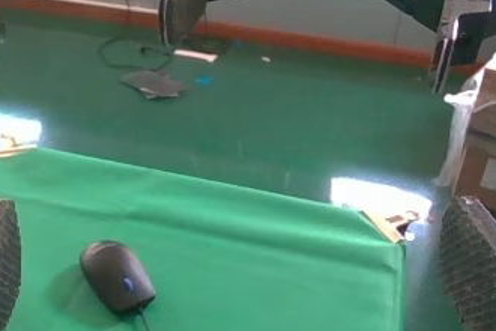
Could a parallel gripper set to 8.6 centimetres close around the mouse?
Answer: yes
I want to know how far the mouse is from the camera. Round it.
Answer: The mouse has a depth from the camera of 70 centimetres.
